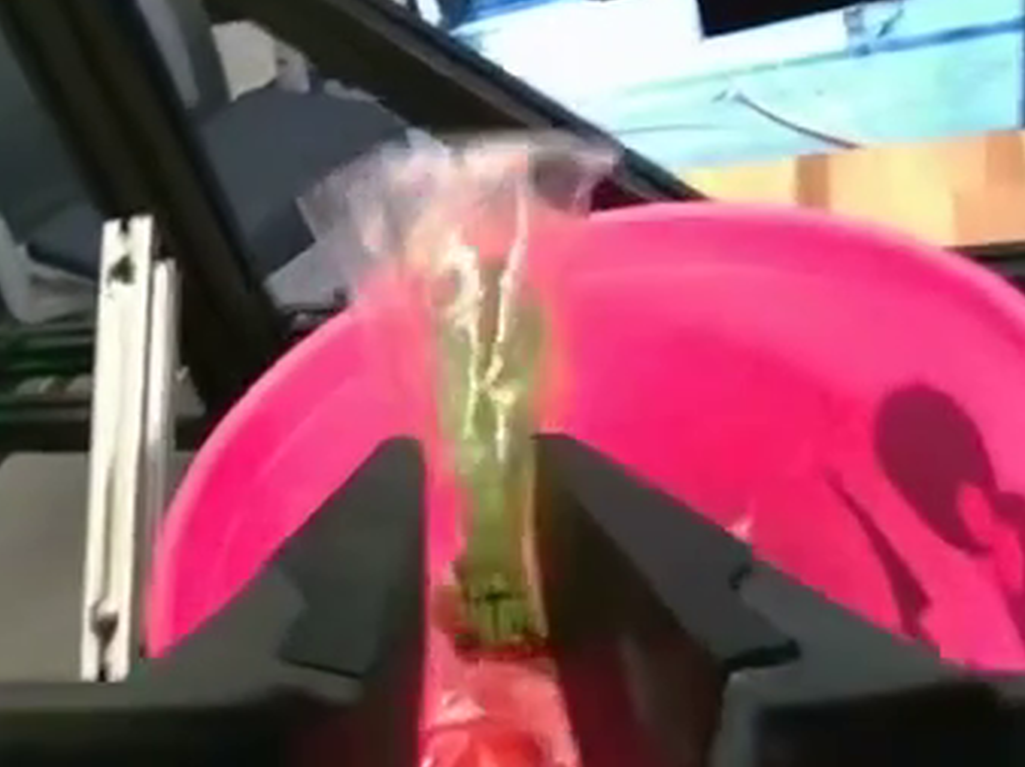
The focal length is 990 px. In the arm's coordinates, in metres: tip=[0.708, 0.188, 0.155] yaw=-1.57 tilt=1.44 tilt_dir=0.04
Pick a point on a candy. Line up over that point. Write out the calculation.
Candy: at (474, 383)
Going straight down, the gripper lands at: (496, 475)
Error right in the image ≈ 0.001 m
Error up in the image ≈ 0.006 m
Image right, in the arm's axes = (cos(yaw), sin(yaw)) = (cos(-1.57), sin(-1.57)) = (0.001, -1.000)
Image up, in the arm's axes = (-sin(yaw), cos(yaw)) = (1.000, 0.001)
Move = error right * image right + error up * image up = 0.001 * (0.001, -1.000) + 0.006 * (1.000, 0.001) = (0.006, -0.001) m
Goal = tip + move = (0.708, 0.188) + (0.006, -0.001) = (0.714, 0.187) m
Length of the move = sqrt(0.006^2 + (-0.001)^2) = 0.006 m
Lined up already (within 0.02 m)? 0.006 < 0.02, so yes
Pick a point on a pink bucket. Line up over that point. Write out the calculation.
Pink bucket: at (838, 459)
Going straight down, the gripper lands at: (496, 475)
Error right in the image ≈ 0.059 m
Error up in the image ≈ 0.075 m
Image right, in the arm's axes = (cos(yaw), sin(yaw)) = (cos(-1.57), sin(-1.57)) = (0.001, -1.000)
Image up, in the arm's axes = (-sin(yaw), cos(yaw)) = (1.000, 0.001)
Move = error right * image right + error up * image up = 0.059 * (0.001, -1.000) + 0.075 * (1.000, 0.001) = (0.075, -0.059) m
Goal = tip + move = (0.708, 0.188) + (0.075, -0.059) = (0.783, 0.129) m
Length of the move = sqrt(0.075^2 + (-0.059)^2) = 0.095 m
Lined up already (within 0.02 m)? 0.095 >= 0.02, so no
